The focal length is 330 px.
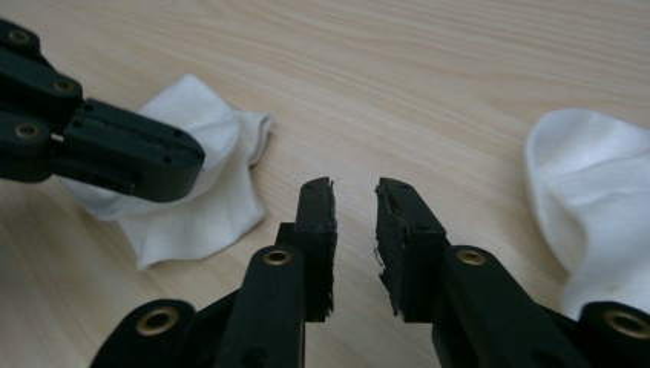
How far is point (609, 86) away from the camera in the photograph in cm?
16.3

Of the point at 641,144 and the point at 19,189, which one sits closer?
the point at 641,144

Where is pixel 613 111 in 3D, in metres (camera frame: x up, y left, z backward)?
(0.035, -0.136, -0.155)

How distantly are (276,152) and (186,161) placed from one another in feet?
0.210

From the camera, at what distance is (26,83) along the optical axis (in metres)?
0.095

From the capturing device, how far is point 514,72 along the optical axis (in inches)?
6.94

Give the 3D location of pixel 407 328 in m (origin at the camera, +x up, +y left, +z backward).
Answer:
(-0.051, -0.030, -0.118)

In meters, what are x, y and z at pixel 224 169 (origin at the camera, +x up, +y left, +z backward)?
(0.007, 0.047, -0.157)

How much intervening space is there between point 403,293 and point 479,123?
4.67 inches

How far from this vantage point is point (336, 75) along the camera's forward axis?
0.638 ft

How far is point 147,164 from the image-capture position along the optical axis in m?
0.103

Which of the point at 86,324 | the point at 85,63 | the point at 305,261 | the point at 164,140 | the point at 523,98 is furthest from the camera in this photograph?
the point at 85,63

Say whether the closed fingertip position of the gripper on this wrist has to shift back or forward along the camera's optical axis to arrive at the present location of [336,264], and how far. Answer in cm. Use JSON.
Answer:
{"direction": "forward", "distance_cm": 2.2}

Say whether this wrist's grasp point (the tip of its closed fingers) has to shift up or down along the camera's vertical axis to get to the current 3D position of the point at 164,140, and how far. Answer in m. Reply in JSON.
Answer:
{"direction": "up", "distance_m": 0.023}

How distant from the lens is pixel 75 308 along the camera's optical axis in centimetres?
14.0

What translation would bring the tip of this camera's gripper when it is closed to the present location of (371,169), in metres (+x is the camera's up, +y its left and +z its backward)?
(0.016, -0.014, -0.044)

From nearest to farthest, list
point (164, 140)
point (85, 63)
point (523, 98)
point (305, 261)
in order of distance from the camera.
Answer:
point (305, 261)
point (164, 140)
point (523, 98)
point (85, 63)

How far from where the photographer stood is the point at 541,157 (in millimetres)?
127

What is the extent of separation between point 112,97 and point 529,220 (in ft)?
0.804

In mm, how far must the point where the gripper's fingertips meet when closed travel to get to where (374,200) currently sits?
38

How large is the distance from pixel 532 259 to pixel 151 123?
5.75 inches

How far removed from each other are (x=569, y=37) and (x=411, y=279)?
194 mm

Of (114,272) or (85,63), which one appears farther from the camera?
(85,63)

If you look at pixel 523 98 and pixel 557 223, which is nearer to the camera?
pixel 557 223

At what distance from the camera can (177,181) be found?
0.361 ft

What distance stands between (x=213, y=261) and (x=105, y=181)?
0.057 m

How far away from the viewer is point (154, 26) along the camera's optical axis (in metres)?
0.255
